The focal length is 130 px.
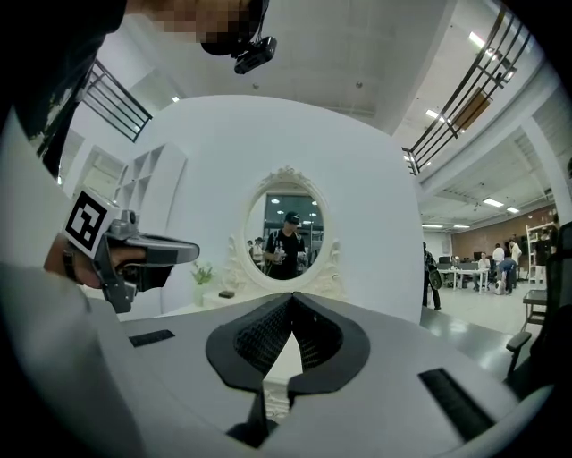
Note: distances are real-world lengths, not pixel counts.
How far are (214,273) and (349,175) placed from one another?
0.986 metres

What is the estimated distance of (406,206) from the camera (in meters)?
0.701

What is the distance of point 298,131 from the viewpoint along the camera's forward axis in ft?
2.881

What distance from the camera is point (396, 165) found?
2.525 feet

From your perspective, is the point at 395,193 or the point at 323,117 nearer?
the point at 395,193

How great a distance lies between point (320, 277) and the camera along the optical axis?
2.120 ft

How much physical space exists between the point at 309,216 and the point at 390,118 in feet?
16.050

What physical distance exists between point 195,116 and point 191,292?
6.110 feet

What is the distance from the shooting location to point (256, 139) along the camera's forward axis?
89.9 centimetres

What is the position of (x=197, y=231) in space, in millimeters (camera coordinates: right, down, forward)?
(-629, 22, 805)

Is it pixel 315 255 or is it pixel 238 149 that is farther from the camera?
pixel 238 149

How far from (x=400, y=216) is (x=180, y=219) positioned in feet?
4.949

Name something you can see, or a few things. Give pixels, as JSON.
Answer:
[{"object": "mirror", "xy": [286, 237]}]

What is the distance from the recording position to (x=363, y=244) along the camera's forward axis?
0.670 meters

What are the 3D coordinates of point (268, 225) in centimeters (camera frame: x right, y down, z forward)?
(-12.6, -1.2, 77.2)

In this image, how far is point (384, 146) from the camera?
31.99 inches

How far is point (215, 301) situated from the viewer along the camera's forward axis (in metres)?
0.552

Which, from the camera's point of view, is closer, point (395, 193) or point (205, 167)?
point (395, 193)
